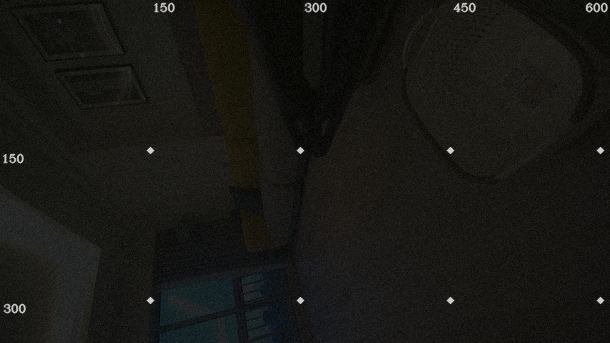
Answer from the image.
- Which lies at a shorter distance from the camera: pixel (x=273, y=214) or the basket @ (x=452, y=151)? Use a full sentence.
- Between pixel (x=273, y=214) and the basket @ (x=452, y=151), the lens is nearest to the basket @ (x=452, y=151).
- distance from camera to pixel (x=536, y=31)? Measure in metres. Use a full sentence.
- The distance from the camera to pixel (x=536, y=31) comes out to 0.37 metres.
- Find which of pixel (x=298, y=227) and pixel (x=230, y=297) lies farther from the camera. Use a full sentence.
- Ranking pixel (x=298, y=227) and pixel (x=230, y=297) by depth, the farther comes out as pixel (x=230, y=297).
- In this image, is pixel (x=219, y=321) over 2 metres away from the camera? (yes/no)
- Yes.
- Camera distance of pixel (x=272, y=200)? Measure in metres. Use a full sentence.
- From where the picture was taken, pixel (x=272, y=200) is about 2.22 metres away.
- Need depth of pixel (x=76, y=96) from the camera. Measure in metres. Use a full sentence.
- The camera is separated from pixel (x=76, y=96) by 2.15 metres.
